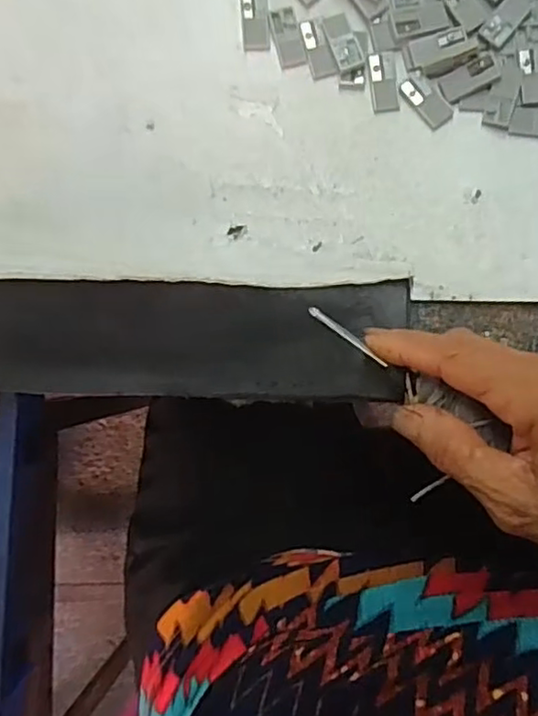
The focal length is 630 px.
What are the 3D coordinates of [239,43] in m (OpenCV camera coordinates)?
(-0.014, -0.156, 0.309)

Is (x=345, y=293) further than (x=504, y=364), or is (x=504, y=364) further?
(x=345, y=293)

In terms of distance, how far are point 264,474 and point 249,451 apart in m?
0.02

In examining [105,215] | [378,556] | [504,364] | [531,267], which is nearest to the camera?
[504,364]

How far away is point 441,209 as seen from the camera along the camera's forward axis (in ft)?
0.96

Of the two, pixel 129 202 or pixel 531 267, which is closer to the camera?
pixel 531 267

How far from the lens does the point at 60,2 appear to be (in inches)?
12.67

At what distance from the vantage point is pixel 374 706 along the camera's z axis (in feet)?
0.84

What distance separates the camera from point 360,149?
0.990 feet

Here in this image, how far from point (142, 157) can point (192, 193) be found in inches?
1.21

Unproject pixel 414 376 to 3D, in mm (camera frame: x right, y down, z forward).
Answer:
(60, 7, 253)

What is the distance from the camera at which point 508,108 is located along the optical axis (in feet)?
0.92

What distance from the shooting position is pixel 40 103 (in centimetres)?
32.2

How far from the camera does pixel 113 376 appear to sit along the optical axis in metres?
0.31

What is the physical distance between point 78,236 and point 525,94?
0.22 meters

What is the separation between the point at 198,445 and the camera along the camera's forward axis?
1.392 feet

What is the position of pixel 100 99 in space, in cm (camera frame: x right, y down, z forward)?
(-8.1, -12.8, 31.8)

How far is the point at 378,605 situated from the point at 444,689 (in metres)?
0.06

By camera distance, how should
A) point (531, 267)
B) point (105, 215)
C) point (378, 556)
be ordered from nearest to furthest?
point (531, 267)
point (105, 215)
point (378, 556)

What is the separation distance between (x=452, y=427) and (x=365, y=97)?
17.0 cm

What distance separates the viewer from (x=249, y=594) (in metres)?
0.36

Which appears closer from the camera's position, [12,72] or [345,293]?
[345,293]
